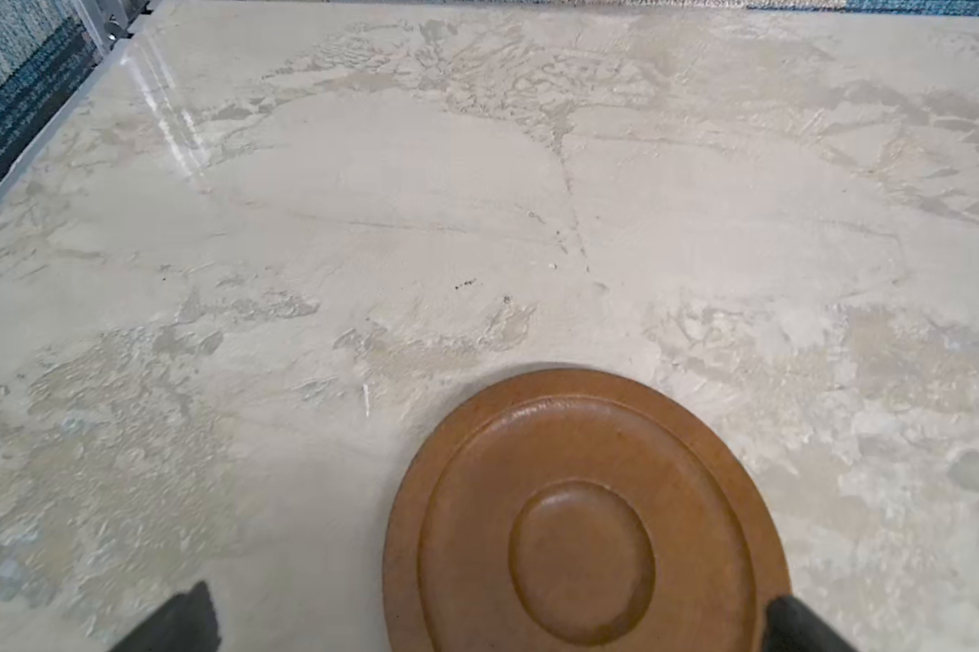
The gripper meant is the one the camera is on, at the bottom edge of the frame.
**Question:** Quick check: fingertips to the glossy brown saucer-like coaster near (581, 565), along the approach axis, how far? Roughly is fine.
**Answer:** 51 millimetres

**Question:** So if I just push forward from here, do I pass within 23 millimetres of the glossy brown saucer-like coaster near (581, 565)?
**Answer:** Nope

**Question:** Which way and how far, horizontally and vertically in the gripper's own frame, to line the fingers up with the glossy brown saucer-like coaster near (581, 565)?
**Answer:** 29 millimetres to the right, then 47 millimetres down

